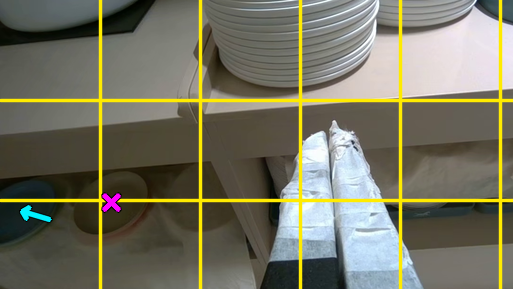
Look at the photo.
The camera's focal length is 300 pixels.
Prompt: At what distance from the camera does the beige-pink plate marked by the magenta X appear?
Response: About 83.2 centimetres

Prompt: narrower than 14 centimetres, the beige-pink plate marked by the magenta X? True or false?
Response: False

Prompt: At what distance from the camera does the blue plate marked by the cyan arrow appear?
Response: About 83.8 centimetres

